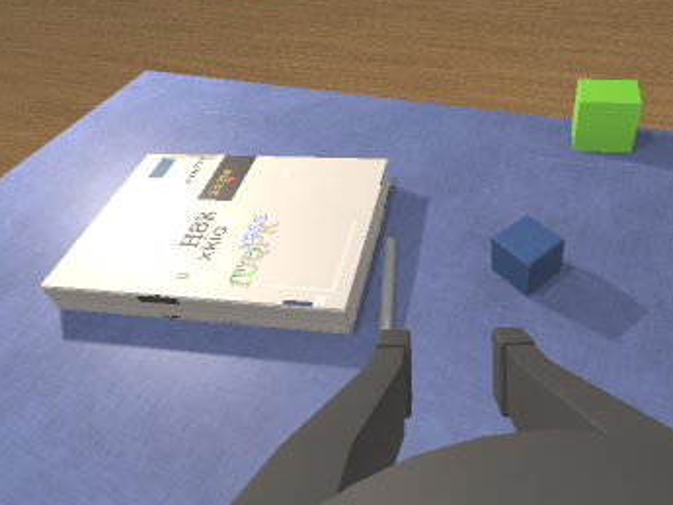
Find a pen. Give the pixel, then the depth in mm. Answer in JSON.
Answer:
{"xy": [389, 283], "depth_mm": 341}

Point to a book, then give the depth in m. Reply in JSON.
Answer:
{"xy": [231, 242], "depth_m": 0.370}

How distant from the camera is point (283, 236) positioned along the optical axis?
0.36 meters

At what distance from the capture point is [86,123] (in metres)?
0.57

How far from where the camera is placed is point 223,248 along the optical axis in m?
0.37

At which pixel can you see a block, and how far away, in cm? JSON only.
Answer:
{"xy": [605, 116], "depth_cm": 37.2}

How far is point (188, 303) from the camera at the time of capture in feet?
1.14

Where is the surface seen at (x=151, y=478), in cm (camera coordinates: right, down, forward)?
(-9.2, 11.3, 29.7)

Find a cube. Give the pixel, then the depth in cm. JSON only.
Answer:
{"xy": [527, 254], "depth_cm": 30.4}

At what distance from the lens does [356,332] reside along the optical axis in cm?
33.1

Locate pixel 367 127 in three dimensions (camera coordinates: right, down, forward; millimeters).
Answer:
(30, -115, 477)

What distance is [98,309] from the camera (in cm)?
38.1

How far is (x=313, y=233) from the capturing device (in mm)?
361

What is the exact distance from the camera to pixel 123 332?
368 mm
